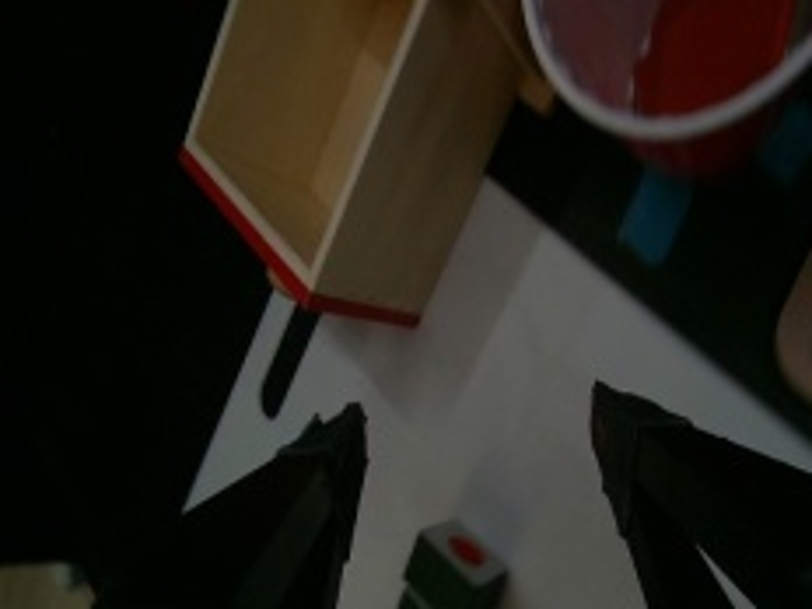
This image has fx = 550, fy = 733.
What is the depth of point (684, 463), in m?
0.10
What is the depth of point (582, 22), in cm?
20.6
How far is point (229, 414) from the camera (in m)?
0.39
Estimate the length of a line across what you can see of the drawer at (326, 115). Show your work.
Actual span ≈ 14.5 cm
Edges: (209, 67), (478, 177)
Apparent span = √((478 − 209)² + (177 − 67)²) = 291 px
